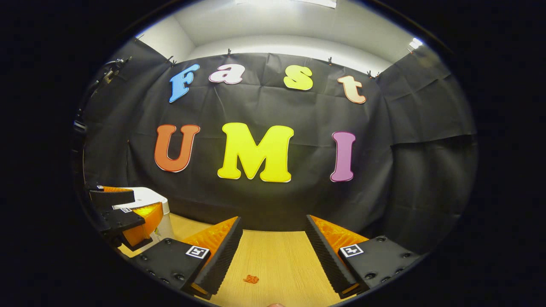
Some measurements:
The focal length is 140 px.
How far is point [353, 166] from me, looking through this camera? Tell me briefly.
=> Looks like 69.9 centimeters.
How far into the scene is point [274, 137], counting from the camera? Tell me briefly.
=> Somewhere near 69.0 centimeters.
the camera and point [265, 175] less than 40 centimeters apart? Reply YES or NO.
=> NO
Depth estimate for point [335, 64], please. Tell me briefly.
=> I'd estimate 85.4 centimeters.
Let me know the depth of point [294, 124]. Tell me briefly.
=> The camera is 70.8 centimeters from point [294, 124].
